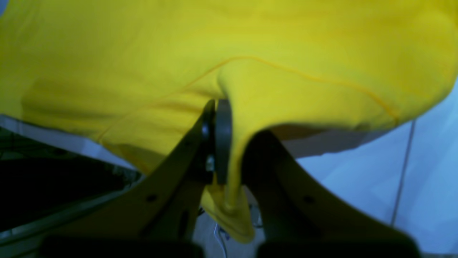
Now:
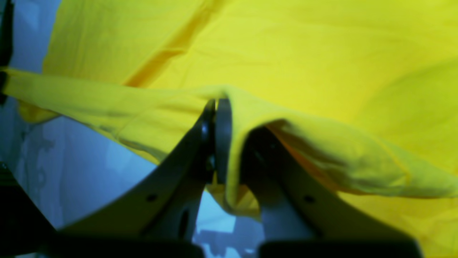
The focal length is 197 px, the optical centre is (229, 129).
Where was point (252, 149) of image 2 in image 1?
on the gripper
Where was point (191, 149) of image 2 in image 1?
on the gripper
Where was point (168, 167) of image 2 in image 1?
on the gripper
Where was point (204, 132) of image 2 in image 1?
on the gripper
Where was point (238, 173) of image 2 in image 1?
on the gripper
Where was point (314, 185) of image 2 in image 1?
on the gripper
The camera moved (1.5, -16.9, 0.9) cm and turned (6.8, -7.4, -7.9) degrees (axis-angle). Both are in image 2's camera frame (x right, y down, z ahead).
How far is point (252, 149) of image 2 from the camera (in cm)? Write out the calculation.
Match in image 1: it moves with the camera, so can't triangulate
Depth by eye ≈ 8.5 cm
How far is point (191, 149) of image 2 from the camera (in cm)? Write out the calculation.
Match in image 1: it moves with the camera, so can't triangulate
Depth by eye ≈ 8.1 cm
